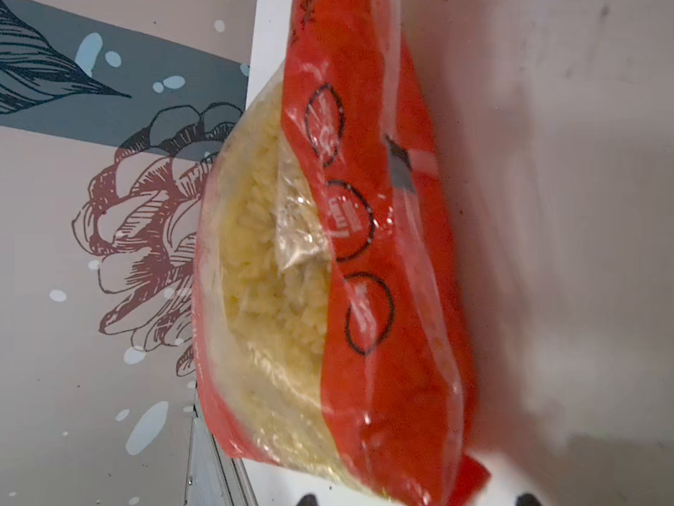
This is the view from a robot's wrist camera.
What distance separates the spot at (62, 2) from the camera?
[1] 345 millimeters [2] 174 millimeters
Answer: [1]
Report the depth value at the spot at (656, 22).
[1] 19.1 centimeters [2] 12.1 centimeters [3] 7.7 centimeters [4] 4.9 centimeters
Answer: [3]
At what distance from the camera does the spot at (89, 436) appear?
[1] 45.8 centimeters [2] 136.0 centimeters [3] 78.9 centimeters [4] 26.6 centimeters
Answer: [1]
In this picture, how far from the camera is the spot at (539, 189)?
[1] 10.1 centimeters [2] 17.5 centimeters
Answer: [1]
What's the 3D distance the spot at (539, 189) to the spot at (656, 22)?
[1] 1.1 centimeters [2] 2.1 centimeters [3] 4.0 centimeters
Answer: [3]
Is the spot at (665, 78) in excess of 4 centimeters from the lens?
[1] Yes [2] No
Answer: [1]
